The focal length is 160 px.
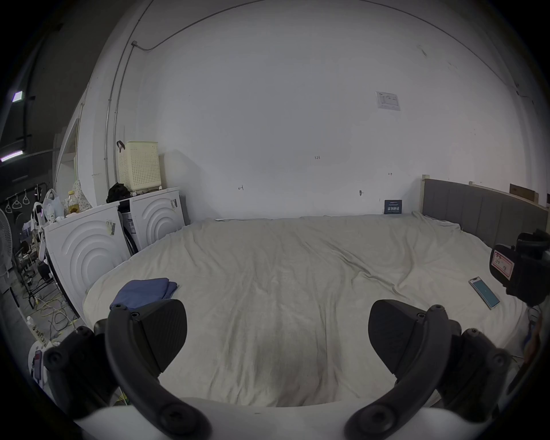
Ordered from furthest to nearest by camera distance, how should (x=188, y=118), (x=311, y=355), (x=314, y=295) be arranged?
(x=188, y=118)
(x=314, y=295)
(x=311, y=355)

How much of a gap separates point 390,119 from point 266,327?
1572 millimetres

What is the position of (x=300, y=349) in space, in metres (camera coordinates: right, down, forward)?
(0.053, 0.272, 0.272)

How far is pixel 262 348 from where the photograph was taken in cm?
28.0

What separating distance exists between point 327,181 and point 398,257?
823 millimetres

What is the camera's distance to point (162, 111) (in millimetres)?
1267

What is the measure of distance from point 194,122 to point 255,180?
86.4 cm

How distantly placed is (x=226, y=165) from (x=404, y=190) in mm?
1555

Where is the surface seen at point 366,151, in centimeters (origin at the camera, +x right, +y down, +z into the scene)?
(71.6, -54.0, 107.7)

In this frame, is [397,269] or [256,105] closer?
[397,269]

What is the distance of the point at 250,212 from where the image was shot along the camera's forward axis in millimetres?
1399

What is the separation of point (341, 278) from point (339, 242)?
279 millimetres

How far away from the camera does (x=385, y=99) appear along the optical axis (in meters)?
0.898

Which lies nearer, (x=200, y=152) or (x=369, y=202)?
(x=369, y=202)

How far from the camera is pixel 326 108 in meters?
1.041

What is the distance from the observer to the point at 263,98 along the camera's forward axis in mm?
1099

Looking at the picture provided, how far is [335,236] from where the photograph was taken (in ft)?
2.676

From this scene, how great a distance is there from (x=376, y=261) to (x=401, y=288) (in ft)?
0.552

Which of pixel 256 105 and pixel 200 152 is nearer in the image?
pixel 256 105

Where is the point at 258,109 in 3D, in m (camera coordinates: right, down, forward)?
(-0.135, -0.910, 1.136)

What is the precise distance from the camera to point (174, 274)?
22.14 inches

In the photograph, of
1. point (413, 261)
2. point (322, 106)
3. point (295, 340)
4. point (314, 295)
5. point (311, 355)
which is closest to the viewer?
point (311, 355)

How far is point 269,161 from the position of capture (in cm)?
124.8
